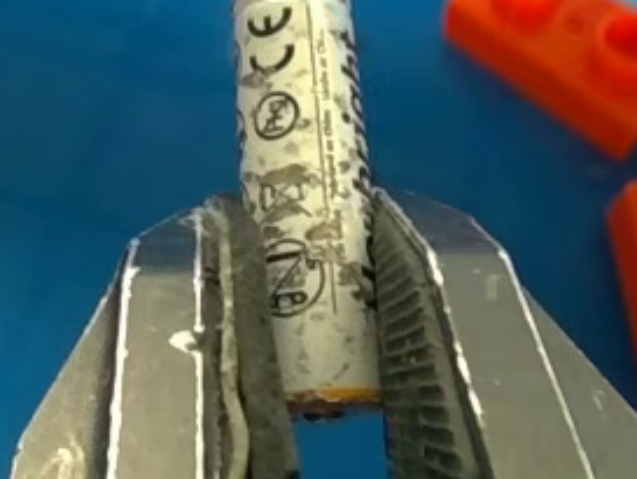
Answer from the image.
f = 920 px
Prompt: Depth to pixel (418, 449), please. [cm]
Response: 7.4 centimetres

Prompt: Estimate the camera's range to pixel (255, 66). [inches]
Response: 3.9 inches

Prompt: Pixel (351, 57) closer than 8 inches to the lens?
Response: Yes

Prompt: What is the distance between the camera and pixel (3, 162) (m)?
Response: 0.128 metres

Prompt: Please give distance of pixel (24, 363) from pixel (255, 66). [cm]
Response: 5.0 centimetres

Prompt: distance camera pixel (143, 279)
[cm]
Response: 7.7 centimetres

